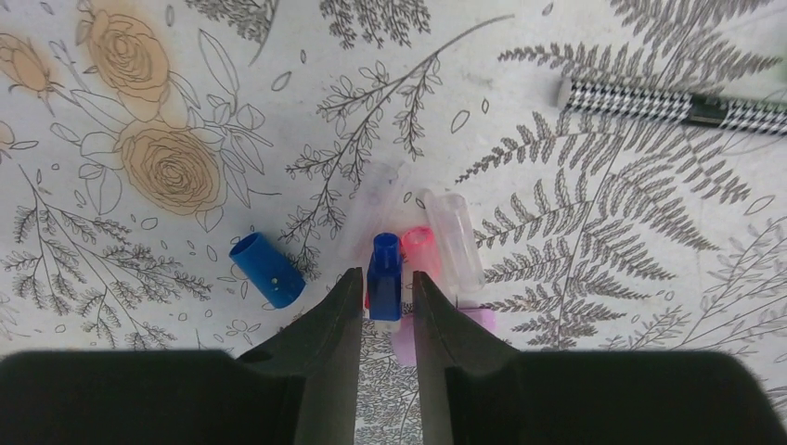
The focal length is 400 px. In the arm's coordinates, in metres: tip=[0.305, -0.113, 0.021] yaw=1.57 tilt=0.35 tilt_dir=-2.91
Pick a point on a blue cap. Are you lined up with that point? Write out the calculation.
Blue cap: at (384, 264)
Where the gripper would land: (389, 276)
Error right in the image ≈ -0.001 m
Error up in the image ≈ 0.007 m
Image right, in the arm's axes = (cos(yaw), sin(yaw)) = (cos(1.57), sin(1.57)) = (0.001, 1.000)
Image up, in the arm's axes = (-sin(yaw), cos(yaw)) = (-1.000, 0.001)
Move = error right × image right + error up × image up = -0.001 × (0.001, 1.000) + 0.007 × (-1.000, 0.001) = (-0.007, -0.001) m
Goal = tip + move = (0.305, -0.113) + (-0.007, -0.001) = (0.298, -0.114) m
Length of the move = √((-0.007)² + (-0.001)²) = 0.007 m
Lined up (within 0.02 m)? 0.007 < 0.02, so yes
